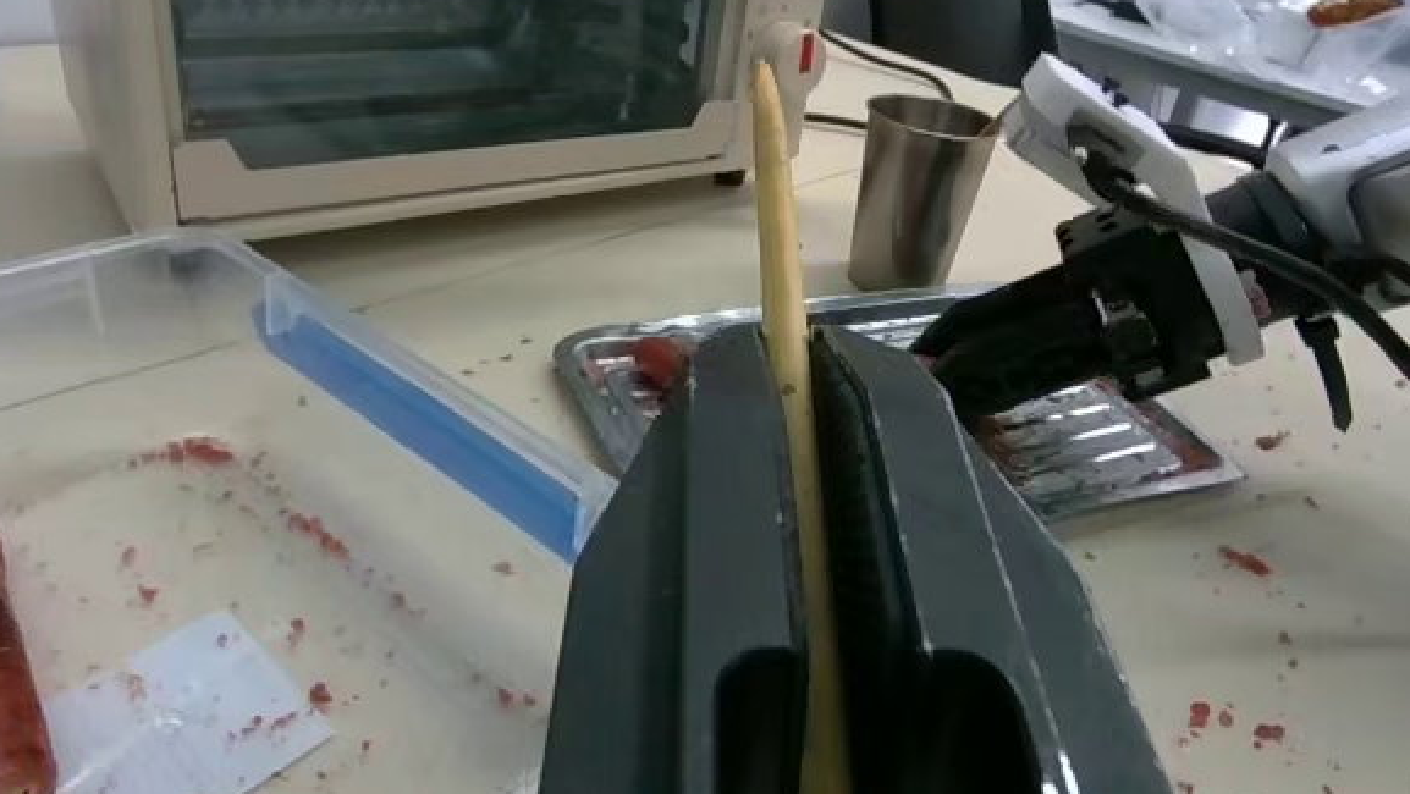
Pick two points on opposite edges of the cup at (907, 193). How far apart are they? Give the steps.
True span ~ 5.4 cm
Edge pixels: (860, 188), (974, 202)
Span in pixels = sqrt((974 - 860)**2 + (202 - 188)**2) = 115 px
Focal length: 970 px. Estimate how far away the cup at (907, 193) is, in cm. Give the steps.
Distance = focal length * true span / span in pixels = 970 * 5.4 / 115 = 45.5 cm
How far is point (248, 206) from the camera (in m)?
0.353
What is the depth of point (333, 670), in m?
0.226
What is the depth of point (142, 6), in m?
0.324
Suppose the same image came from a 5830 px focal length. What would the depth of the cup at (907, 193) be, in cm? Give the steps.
Distance = focal length * true span / span in pixels = 5830 * 5.4 / 115 = 273.8 cm
